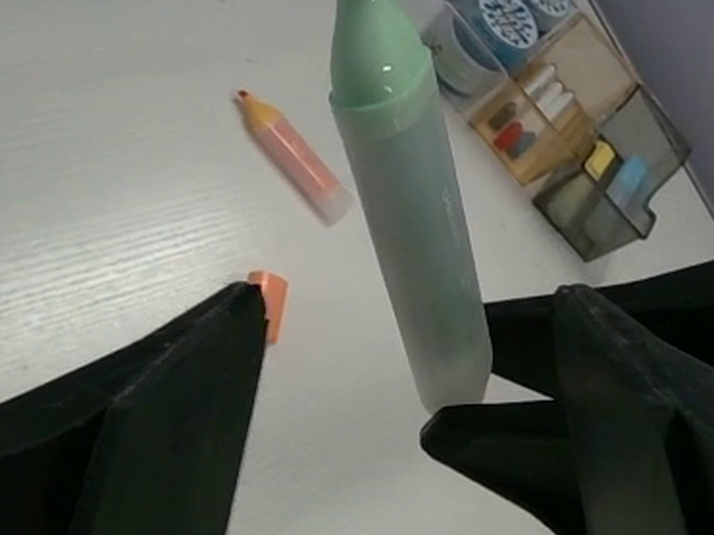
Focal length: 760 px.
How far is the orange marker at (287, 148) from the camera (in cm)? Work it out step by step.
Real size: about 10.4 cm
Edge pixels: (239, 91), (343, 215)
Size in the image = sqrt((343 - 239)^2 + (215 - 91)^2) = 162 px
Depth = focal length * real size / size in the image = 760 * 10.4 / 162 = 48.8 cm
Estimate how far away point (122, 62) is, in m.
0.449
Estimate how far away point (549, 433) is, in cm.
14.5
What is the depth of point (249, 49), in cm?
51.4
